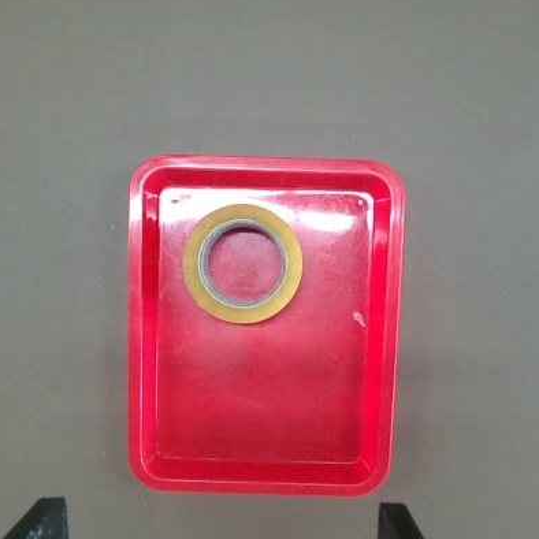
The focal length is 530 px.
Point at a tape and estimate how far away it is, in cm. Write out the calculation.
Position in the image: (238, 216)
Edge pixels: (242, 204), (242, 323)
Size in the image = 323 − 204 = 119 px
Actual size ≈ 11.0 cm
Depth = focal length × actual size ÷ size in the image = 530 × 11.0 ÷ 119 = 49.0 cm
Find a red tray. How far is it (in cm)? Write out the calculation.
Position in the image: (275, 405)
Edge pixels: (259, 491), (268, 159)
Size in the image = √((268 − 259)² + (491 − 159)²) = 332 px
Actual size ≈ 32.9 cm
Depth = focal length × actual size ÷ size in the image = 530 × 32.9 ÷ 332 = 52.5 cm
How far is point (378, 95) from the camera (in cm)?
52.5
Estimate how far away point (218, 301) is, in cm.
49.7
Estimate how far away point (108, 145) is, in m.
0.532
